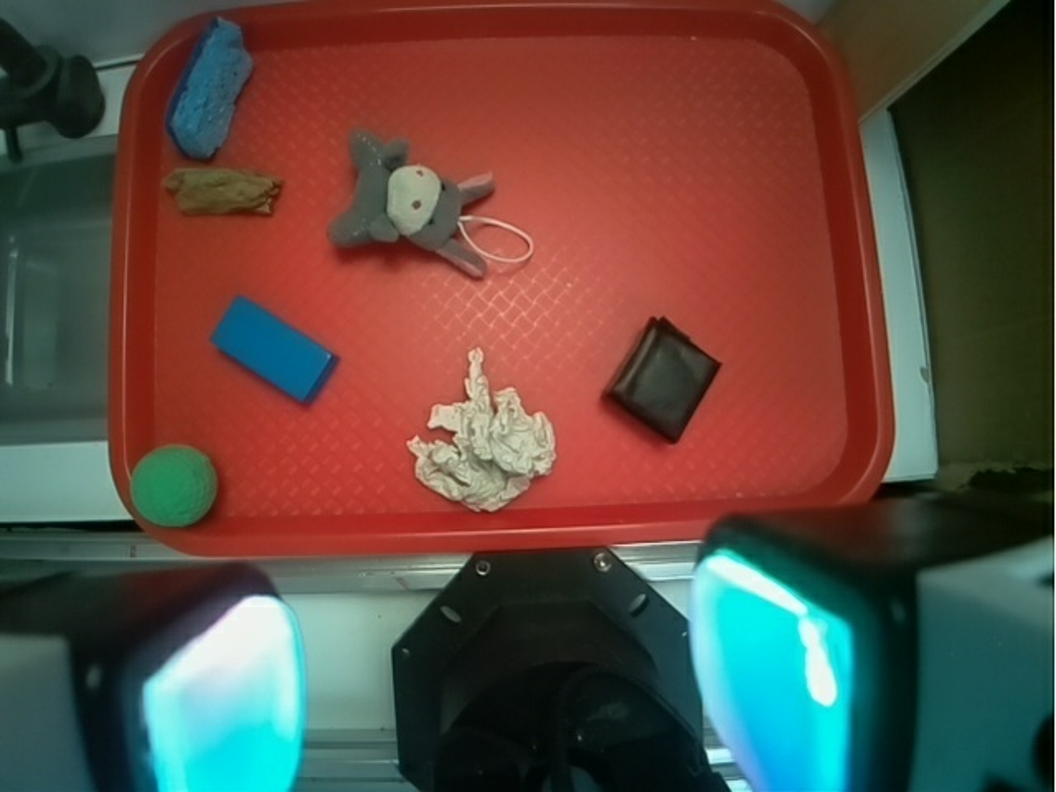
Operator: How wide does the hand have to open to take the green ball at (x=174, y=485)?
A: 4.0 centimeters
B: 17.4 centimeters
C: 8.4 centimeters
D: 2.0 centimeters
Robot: A
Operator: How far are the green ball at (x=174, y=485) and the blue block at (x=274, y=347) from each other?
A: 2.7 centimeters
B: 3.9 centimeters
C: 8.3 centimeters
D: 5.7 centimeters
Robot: C
